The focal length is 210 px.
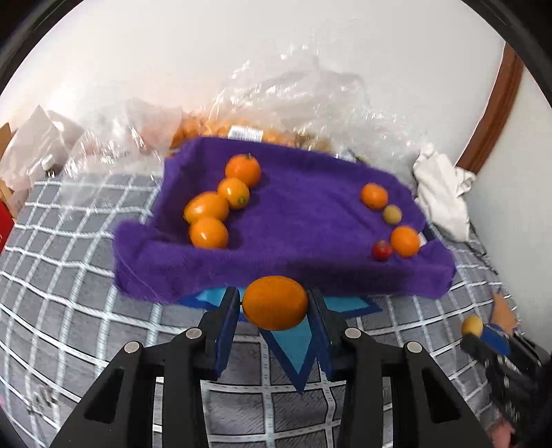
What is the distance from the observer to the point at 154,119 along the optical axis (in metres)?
0.262

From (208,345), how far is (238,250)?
0.404 ft

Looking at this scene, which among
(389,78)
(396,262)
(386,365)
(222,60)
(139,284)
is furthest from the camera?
(389,78)

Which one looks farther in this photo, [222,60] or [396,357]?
[222,60]

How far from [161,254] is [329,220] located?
185 mm

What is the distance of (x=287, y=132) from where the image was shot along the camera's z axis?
1.156 feet

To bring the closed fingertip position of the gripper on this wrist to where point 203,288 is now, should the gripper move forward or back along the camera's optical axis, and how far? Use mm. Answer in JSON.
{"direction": "forward", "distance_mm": 24}

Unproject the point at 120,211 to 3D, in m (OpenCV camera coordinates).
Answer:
(-0.168, -0.030, 0.190)

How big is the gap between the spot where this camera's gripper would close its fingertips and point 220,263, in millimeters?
43

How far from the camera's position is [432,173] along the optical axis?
31.7 centimetres

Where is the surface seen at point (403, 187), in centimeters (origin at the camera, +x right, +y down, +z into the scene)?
(21.8, -8.5, 29.9)

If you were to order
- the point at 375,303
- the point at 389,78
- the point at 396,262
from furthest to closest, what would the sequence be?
the point at 389,78, the point at 396,262, the point at 375,303

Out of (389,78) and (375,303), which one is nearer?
(375,303)

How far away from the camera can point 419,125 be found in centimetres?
37.7

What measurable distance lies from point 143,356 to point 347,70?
1.596ft

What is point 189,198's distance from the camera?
0.209 metres

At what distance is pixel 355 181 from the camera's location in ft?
1.018

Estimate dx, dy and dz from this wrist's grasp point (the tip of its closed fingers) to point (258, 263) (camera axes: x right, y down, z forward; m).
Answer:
(-0.010, -0.017, 0.019)

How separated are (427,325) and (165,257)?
0.851 ft

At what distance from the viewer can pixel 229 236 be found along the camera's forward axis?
0.198 meters

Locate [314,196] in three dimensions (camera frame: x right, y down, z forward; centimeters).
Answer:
(5.5, -5.6, 27.1)

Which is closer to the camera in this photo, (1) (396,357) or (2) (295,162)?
(1) (396,357)

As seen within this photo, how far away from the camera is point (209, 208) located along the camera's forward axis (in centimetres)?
18.4

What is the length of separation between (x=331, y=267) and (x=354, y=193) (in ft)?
0.602

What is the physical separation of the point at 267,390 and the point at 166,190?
0.188 metres

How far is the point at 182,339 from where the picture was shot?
0.071 meters

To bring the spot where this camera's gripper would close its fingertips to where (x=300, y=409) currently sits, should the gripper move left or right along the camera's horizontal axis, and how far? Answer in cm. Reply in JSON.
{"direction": "right", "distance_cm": 2.0}
